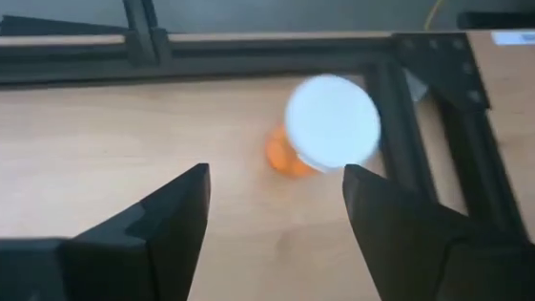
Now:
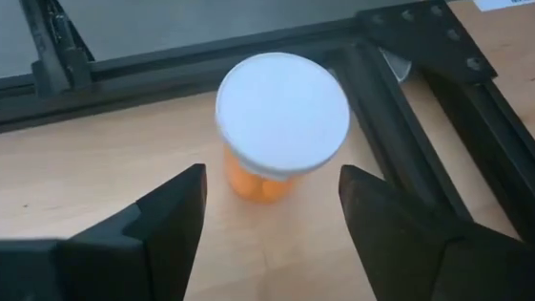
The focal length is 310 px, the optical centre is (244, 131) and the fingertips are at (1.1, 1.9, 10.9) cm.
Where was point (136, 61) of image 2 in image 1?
[210, 46]
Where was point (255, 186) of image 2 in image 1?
[287, 165]
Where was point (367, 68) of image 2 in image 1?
[391, 84]
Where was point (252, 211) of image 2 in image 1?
[280, 182]
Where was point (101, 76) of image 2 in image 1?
[180, 55]
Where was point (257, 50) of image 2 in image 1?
[306, 52]
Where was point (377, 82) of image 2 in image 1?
[396, 97]
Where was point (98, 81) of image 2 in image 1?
[178, 58]
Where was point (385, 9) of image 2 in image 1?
[416, 35]
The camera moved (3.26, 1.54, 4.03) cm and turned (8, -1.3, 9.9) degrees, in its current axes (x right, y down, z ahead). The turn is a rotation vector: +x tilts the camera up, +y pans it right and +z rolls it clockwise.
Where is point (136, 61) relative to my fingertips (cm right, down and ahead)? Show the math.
Same point in image 1: (210, 46)
Lens distortion: small
Corrected for the turn = (210, 46) rotated by (-8, 1.3, -9.9) degrees = (208, 97)
Disparity in x = 208 - 136 = 72 px
Pixels from centre = 208 - 244 = -36 px
Depth = (focal length · move right - pixels from centre · move ahead) / disparity = (310 · 3.26 - (-36) · 4.03) / 72 = (1010.6 - (-145.08)) / 72 = 1155.68 / 72 = 16.1 cm
Right of the camera = (x - centre x) · depth / focal length = (136 - 244) · 16.1 / 310 = -5.6 cm
Down from the camera = (y - centre y) · depth / focal length = (61 - 131) · 16.1 / 310 = -3.6 cm
Offset = (right, down, depth) - fingertips = (-5.6, -3.6, 16.1) - (1.1, 1.9, 10.9) = (-6.7, -5.5, 5.2) cm
Between the fingers? no
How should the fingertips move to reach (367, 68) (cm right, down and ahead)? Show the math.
Same point in image 1: (391, 84)
Lens distortion: small
Corrected for the turn = (391, 84) rotated by (-8, 1.3, -9.9) degrees = (391, 102)
Disparity in y = 102 - 68 = 34 px
Pixels from centre = 102 - 131 = -29 px
Depth = (focal length · move down - pixels from centre · move ahead) / disparity = (310 · 1.54 - (-29) · 4.03) / 34 = (477.4 - (-116.87)) / 34 = 594.27 / 34 = 17.5 cm
Right of the camera = (x - centre x) · depth / focal length = (367 - 244) · 17.5 / 310 = 6.9 cm
Down from the camera = (y - centre y) · depth / focal length = (68 - 131) · 17.5 / 310 = -3.6 cm
Offset = (right, down, depth) - fingertips = (6.9, -3.6, 17.5) - (1.1, 1.9, 10.9) = (5.8, -5.5, 6.6) cm
Between the fingers? no
